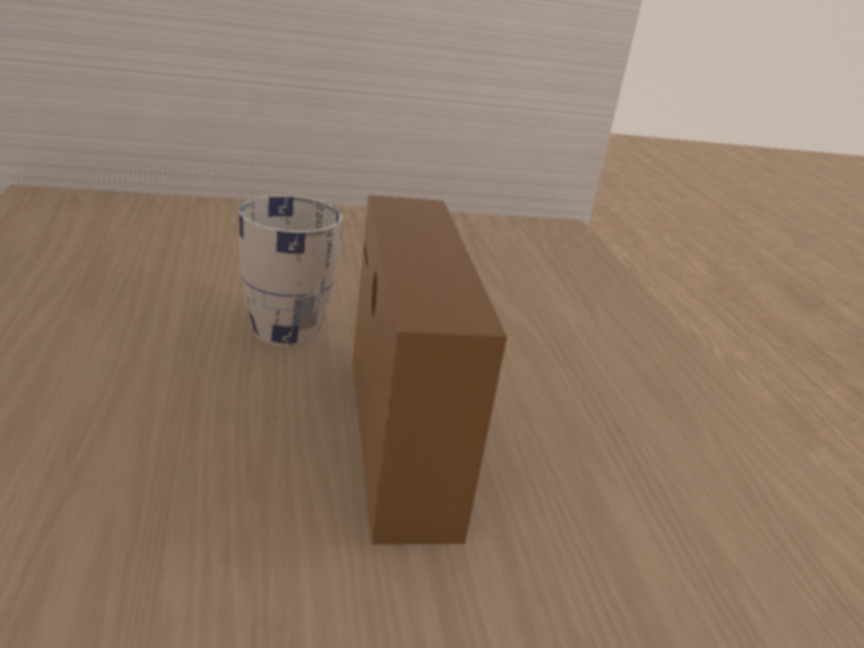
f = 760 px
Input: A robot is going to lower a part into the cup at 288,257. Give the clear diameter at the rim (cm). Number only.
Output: 8.1
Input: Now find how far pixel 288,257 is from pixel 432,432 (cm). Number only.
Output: 24.3
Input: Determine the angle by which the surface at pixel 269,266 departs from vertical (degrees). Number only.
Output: 4
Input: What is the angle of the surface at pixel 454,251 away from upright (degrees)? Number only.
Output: 90
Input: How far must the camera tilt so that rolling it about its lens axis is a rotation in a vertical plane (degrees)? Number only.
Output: 28
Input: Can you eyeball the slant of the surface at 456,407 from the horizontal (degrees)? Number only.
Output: 90
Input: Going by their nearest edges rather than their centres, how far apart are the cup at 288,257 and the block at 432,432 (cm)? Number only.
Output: 3.4
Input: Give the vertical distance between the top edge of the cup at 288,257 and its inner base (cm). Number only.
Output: 10.7
